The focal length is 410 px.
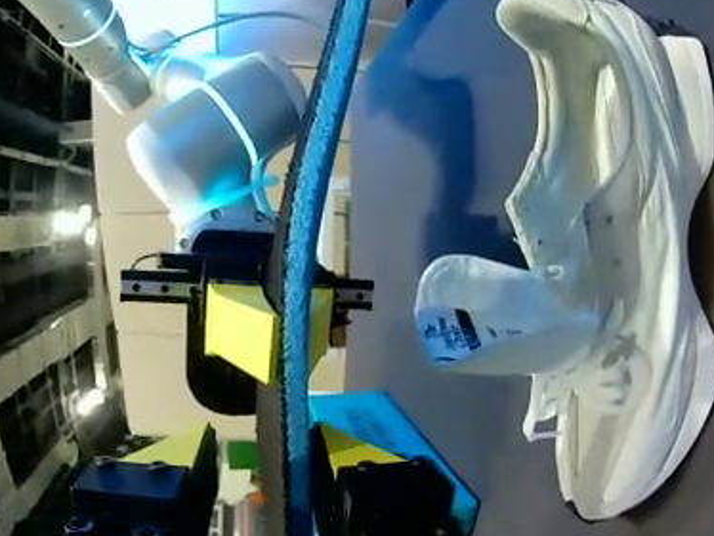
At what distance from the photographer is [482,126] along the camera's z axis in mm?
404

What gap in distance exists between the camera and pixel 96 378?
19.675 ft

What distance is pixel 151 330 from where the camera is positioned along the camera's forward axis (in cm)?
220.2

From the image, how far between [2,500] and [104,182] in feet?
16.873

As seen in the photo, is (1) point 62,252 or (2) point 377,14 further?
(1) point 62,252

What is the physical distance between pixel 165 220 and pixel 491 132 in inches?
80.11

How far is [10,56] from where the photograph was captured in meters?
3.483

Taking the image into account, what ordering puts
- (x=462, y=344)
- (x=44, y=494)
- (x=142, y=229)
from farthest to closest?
(x=44, y=494) > (x=142, y=229) > (x=462, y=344)

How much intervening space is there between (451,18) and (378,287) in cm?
49.6

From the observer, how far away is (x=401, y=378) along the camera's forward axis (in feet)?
2.086

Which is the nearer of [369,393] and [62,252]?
[369,393]

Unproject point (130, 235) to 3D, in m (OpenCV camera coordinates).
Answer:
(-1.258, -0.189, 2.006)

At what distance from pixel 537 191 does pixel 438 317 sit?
8.9cm

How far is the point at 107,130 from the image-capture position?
178.3 centimetres

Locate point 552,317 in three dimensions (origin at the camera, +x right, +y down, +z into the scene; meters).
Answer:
(0.093, 0.022, 0.172)

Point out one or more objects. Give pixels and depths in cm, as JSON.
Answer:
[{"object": "white shoe", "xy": [609, 281], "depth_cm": 13.9}]

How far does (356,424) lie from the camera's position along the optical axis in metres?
0.571

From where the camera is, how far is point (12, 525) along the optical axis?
10.527ft
